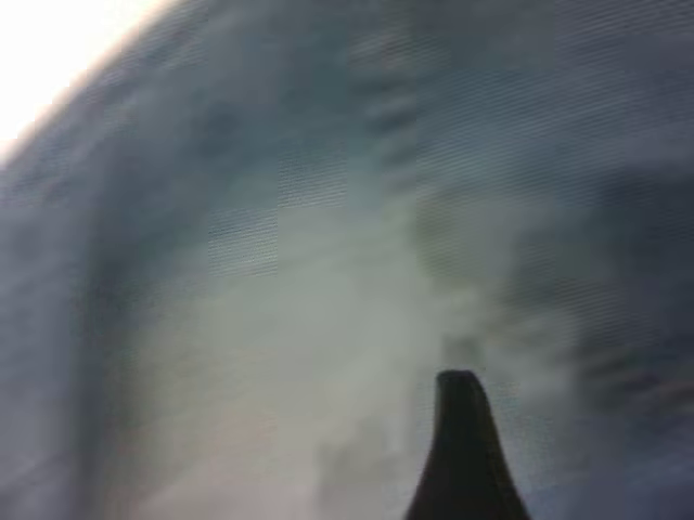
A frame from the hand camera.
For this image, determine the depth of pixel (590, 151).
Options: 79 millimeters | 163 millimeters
163 millimeters

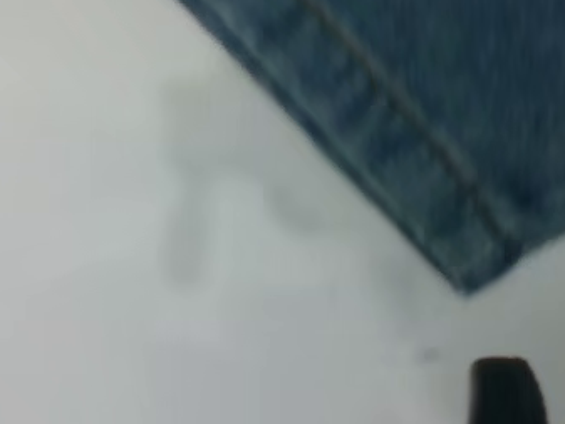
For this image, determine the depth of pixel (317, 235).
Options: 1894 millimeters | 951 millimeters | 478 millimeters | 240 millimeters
240 millimeters

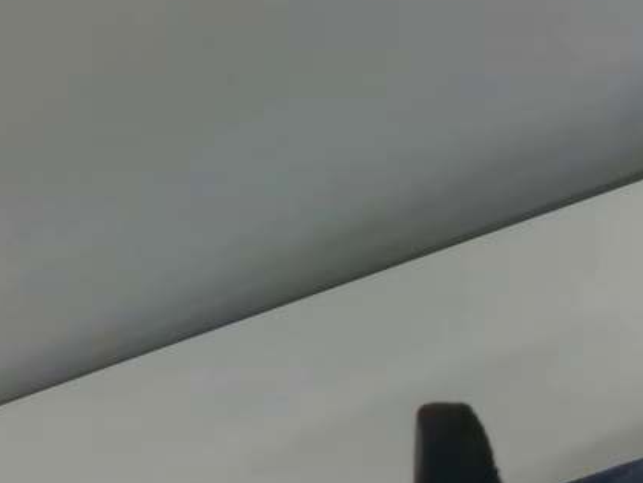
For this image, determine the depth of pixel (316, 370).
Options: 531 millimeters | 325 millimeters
531 millimeters

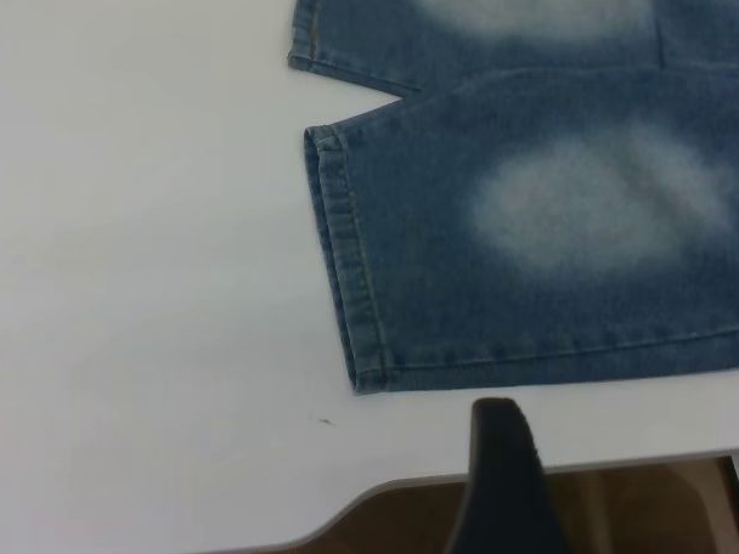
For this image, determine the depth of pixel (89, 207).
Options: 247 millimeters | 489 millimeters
489 millimeters

